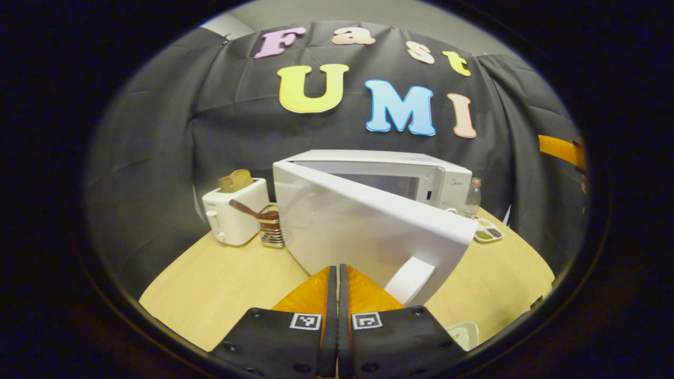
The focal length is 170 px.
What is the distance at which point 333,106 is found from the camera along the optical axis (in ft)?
2.308

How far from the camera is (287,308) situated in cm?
7.4

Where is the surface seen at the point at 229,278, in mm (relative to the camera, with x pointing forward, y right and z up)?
(297, -265, -239)

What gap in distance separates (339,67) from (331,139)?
0.459 m

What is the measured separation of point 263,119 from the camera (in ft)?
2.247

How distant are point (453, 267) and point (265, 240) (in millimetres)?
480

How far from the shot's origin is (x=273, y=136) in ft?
2.367

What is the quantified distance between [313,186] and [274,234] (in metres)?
0.306

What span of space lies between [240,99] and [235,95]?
58 millimetres

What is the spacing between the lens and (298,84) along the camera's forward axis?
0.649 m

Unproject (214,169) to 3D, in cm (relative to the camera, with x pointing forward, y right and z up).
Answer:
(71.7, -66.3, 14.1)

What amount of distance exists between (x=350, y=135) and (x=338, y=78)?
35.2 centimetres

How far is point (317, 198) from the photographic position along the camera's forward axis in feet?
0.720

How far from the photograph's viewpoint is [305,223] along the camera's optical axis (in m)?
0.271

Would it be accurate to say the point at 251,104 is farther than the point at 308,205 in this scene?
Yes

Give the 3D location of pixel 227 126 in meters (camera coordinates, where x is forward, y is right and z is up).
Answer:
(0.658, -0.561, 0.380)

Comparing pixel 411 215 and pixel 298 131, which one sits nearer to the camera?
pixel 411 215

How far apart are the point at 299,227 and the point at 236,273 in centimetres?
24.2

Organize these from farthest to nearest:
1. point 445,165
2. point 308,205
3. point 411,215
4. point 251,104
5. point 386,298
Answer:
point 251,104, point 445,165, point 308,205, point 411,215, point 386,298

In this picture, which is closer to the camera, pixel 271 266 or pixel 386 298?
pixel 386 298

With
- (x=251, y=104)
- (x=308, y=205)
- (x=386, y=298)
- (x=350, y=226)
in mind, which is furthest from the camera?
(x=251, y=104)

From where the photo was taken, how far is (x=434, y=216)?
0.113 metres

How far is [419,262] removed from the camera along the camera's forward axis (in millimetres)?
113
